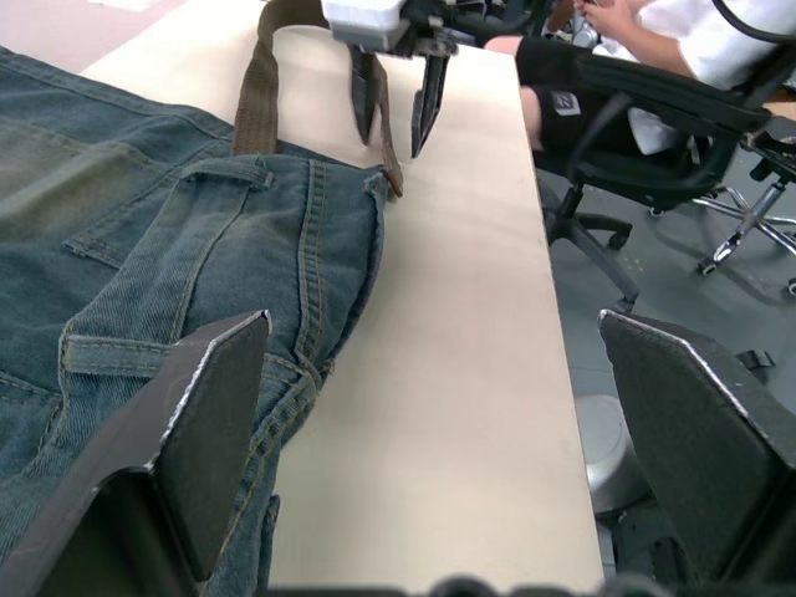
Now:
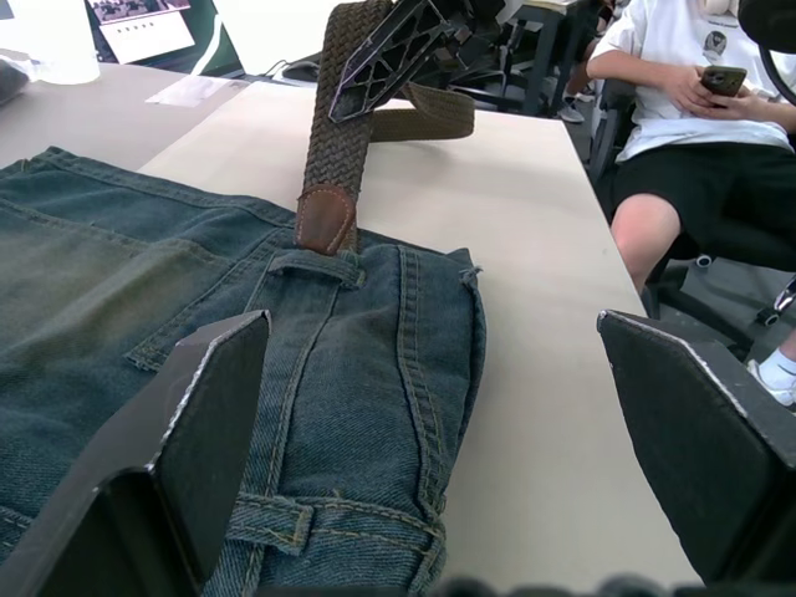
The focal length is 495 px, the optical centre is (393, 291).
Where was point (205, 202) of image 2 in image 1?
[147, 109]
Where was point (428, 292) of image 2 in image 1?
[338, 200]
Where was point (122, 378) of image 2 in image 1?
[60, 261]
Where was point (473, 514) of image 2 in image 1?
[350, 375]
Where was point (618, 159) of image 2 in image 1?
hidden
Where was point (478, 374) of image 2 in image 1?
[374, 266]
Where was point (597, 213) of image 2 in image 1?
[523, 146]
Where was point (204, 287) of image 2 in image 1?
[138, 187]
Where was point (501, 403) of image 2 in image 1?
[392, 296]
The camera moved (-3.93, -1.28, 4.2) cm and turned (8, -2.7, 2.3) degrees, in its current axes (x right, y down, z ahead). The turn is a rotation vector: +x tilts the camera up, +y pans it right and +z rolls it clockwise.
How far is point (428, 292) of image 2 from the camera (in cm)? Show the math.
Same point in image 1: (338, 200)
Lens distortion: small
Corrected for the turn = (338, 200) rotated by (-8, 2.7, -2.3) degrees = (360, 272)
Shift in x = 360 − 428 = -68 px
Pixels from centre = 360 − 393 = -33 px
Depth = (focal length × move right − pixels from centre × move ahead) ÷ shift = (495 × (-3.93) − (-33) × 4.2) ÷ (-68) = (-1945.35 − (-138.6)) ÷ (-68) = -1806.75 ÷ (-68) = 26.6 cm
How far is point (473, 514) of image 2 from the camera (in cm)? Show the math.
Same point in image 1: (350, 375)
Lens distortion: small
Corrected for the turn = (350, 375) rotated by (-8, 2.7, -2.3) degrees = (377, 449)
Shift in x = 377 − 473 = -96 px
Pixels from centre = 377 − 393 = -16 px
Depth = (focal length × move right − pixels from centre × move ahead) ÷ shift = (495 × (-3.93) − (-16) × 4.2) ÷ (-96) = (-1945.35 − (-67.2)) ÷ (-96) = -1878.15 ÷ (-96) = 19.6 cm
